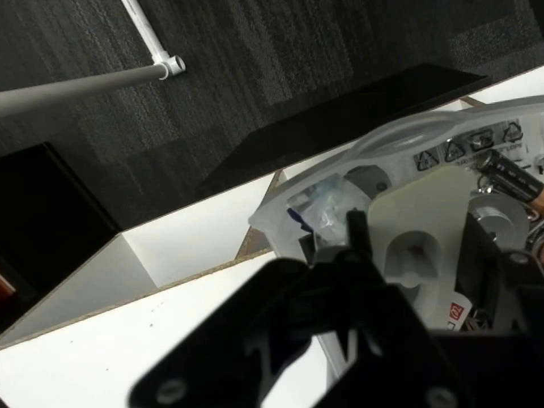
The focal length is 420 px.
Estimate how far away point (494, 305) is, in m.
0.130
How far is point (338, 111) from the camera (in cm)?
88.0
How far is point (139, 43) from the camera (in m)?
1.067
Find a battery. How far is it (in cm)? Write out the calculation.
Location: (509, 177)
Endpoints: (511, 196), (527, 172)
Apparent size = √((527 - 511)² + (196 - 172)²) = 29 px
Real size ≈ 1.4 cm
Distance from the camera = focal length × real size / apparent size = 420 × 1.4 / 29 = 20.3 cm
